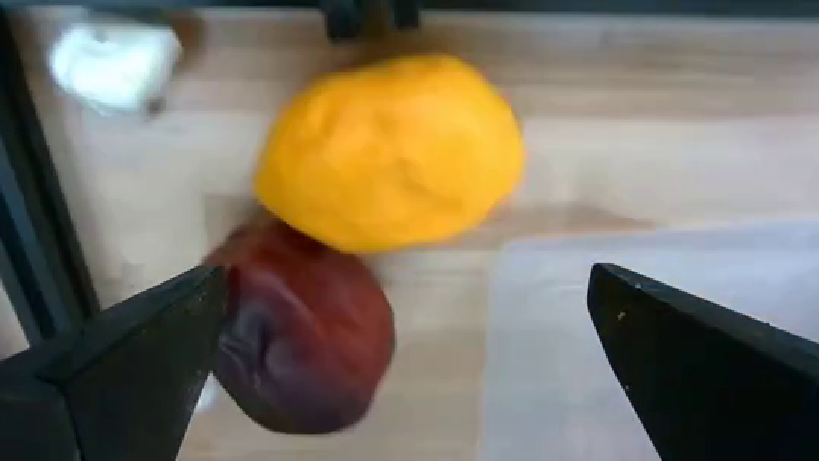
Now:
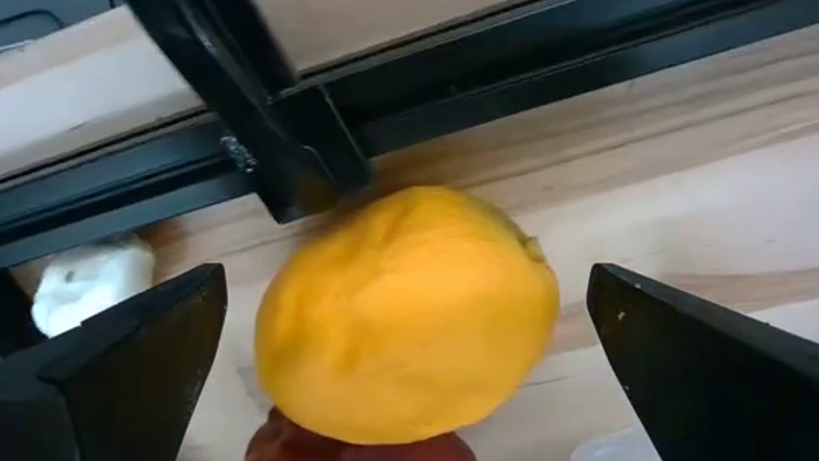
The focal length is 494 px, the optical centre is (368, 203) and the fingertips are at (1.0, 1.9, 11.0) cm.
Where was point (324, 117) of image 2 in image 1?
out of view
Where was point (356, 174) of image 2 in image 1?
[411, 18]
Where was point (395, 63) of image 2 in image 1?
out of view
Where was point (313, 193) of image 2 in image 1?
[374, 21]
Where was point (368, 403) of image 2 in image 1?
[367, 199]
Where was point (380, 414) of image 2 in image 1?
[373, 211]
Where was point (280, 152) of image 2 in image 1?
out of view
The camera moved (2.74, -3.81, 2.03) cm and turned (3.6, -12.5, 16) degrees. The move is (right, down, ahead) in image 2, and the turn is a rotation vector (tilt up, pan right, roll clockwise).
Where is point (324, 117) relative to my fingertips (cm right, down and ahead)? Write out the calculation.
Match in image 1: out of view, so can't triangulate
Depth by eye ≈ 9.7 cm
Right of the camera = (x - centre x) × depth / focal length = (324 - 368) × 9.7 / 494 = -0.9 cm
Down from the camera = (y - centre y) × depth / focal length = (117 - 203) × 9.7 / 494 = -1.7 cm
From the fingertips = (right, down, depth) - fingertips = (-0.9, -1.7, 9.7) - (1.0, 1.9, 11.0) = (-1.9, -3.6, -1.3) cm
Would closing now pinch that exact spot? no
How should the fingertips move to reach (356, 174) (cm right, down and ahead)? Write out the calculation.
Match in image 1: (411, 18)
Lens distortion: small
Corrected for the turn = (411, 18) rotated by (-3.6, 12.5, -16) degrees = (470, 27)
Disparity in y = 27 - 174 = -147 px
Pixels from centre = 27 - 203 = -176 px
Depth = (focal length × move down - pixels from centre × move ahead) / disparity = (494 × (-3.81) - (-176) × 2.03) / (-147) = (-1882.14 - (-357.28)) / (-147) = -1524.86 / (-147) = 10.4 cm
Right of the camera = (x - centre x) × depth / focal length = (356 - 368) × 10.4 / 494 = -0.3 cm
Down from the camera = (y - centre y) × depth / focal length = (174 - 203) × 10.4 / 494 = -0.6 cm
From the fingertips = (right, down, depth) - fingertips = (-0.3, -0.6, 10.4) - (1.0, 1.9, 11.0) = (-1.3, -2.5, -0.6) cm
Would closing now pinch that exact spot? no
